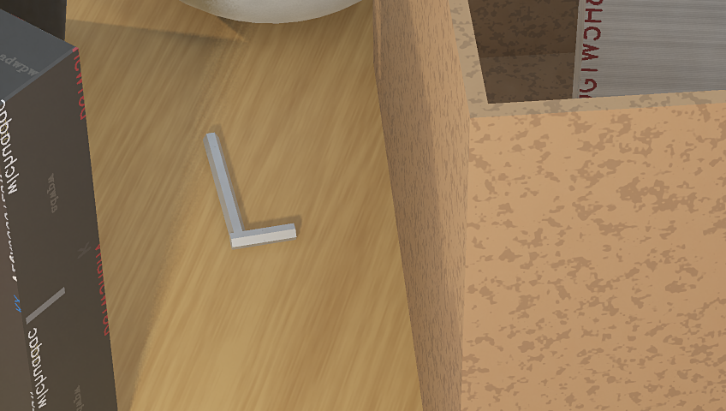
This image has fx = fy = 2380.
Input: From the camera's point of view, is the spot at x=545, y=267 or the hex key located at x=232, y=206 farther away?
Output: The hex key located at x=232, y=206.
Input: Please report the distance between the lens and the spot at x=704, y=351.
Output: About 714 mm.
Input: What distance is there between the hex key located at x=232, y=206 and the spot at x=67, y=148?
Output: About 193 mm.
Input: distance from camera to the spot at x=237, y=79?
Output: About 1005 mm.
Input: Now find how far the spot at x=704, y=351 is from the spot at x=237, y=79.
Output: About 344 mm.
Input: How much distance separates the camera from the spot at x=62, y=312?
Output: About 786 mm.
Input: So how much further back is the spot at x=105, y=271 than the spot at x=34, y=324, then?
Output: About 143 mm.
